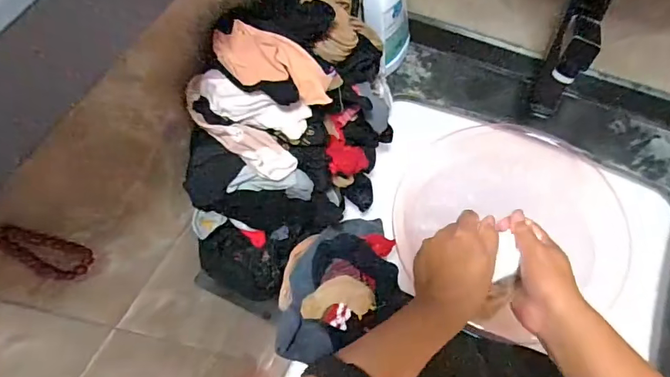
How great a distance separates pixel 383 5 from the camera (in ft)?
1.967

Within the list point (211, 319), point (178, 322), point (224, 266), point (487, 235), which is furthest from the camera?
point (211, 319)

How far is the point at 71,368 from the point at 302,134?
341 mm

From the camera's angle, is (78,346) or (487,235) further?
(78,346)

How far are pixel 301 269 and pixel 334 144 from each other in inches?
6.26

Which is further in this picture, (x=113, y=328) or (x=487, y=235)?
(x=113, y=328)

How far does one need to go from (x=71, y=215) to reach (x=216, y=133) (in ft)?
0.485

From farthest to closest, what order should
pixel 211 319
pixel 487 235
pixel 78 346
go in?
pixel 211 319
pixel 78 346
pixel 487 235

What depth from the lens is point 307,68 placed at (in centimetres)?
44.8

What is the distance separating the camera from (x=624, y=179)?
591 millimetres

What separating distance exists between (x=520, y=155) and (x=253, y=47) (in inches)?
17.21

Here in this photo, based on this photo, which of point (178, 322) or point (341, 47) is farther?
point (178, 322)

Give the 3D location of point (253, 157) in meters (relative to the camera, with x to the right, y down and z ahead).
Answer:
(-0.083, -0.033, 0.467)

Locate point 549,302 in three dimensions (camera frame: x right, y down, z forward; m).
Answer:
(0.197, 0.104, 0.383)

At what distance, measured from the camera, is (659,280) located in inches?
21.21

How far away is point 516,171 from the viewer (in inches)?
25.75

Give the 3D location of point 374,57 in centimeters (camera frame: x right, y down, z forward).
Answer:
(5.5, -17.6, 57.9)

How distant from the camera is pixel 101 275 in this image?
484 millimetres

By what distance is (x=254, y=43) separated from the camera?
0.440 metres

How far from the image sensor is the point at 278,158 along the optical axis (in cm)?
47.0

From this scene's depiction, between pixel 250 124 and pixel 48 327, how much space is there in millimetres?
269

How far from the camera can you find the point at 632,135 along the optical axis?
0.608 meters

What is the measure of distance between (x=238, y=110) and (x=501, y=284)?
0.334m
